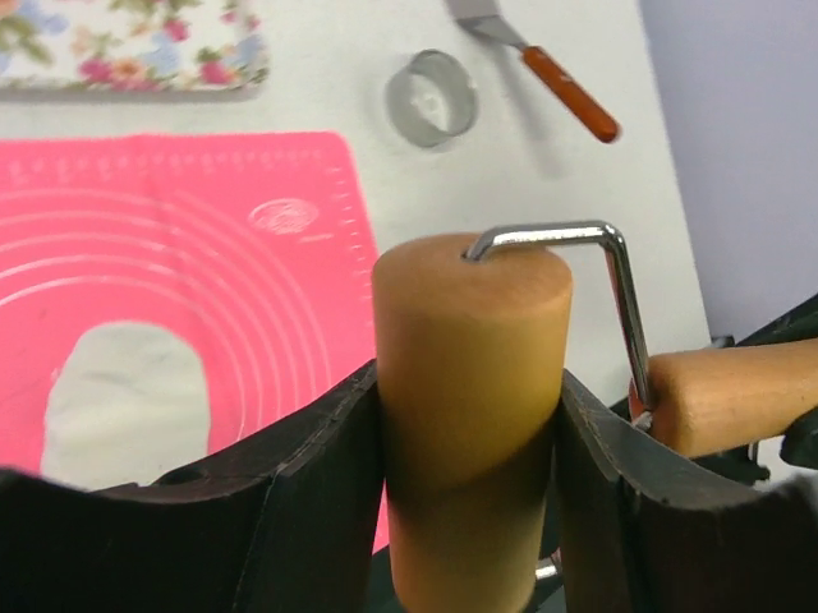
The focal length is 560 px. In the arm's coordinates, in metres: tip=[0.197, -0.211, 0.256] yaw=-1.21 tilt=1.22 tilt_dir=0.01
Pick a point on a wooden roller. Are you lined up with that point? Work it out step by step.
Wooden roller: at (472, 316)
Spot straight below the gripper: (197, 398)
Error right in the image ≈ -0.034 m (measured parallel to the ground, though from here the point appears right of the landing spot)
Error up in the image ≈ 0.005 m
Image right, in the arm's axes = (cos(yaw), sin(yaw)) = (cos(-1.21), sin(-1.21)) = (0.353, -0.936)
Image up, in the arm's axes = (-sin(yaw), cos(yaw)) = (0.936, 0.353)
Move = error right × image right + error up × image up = -0.034 × (0.353, -0.936) + 0.005 × (0.936, 0.353) = (-0.007, 0.034) m
New position = tip + move = (0.197, -0.211) + (-0.007, 0.034) = (0.190, -0.177) m
Distance to move = √((-0.007)² + 0.034²) = 0.035 m
Lined up (within 0.02 m)? 0.035 ≥ 0.02, so no
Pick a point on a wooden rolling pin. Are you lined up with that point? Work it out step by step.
Wooden rolling pin: at (735, 392)
Spot straight below the gripper: (197, 398)
Error right in the image ≈ 0.049 m
Error up in the image ≈ -0.005 m
Image right, in the arm's axes = (cos(yaw), sin(yaw)) = (cos(-1.21), sin(-1.21)) = (0.353, -0.936)
Image up, in the arm's axes = (-sin(yaw), cos(yaw)) = (0.936, 0.353)
Move = error right × image right + error up × image up = 0.049 × (0.353, -0.936) + (-0.005) × (0.936, 0.353) = (0.013, -0.048) m
New position = tip + move = (0.197, -0.211) + (0.013, -0.048) = (0.210, -0.259) m
Distance to move = √(0.013² + (-0.048)²) = 0.050 m
Lined up (within 0.02 m)? 0.050 ≥ 0.02, so no
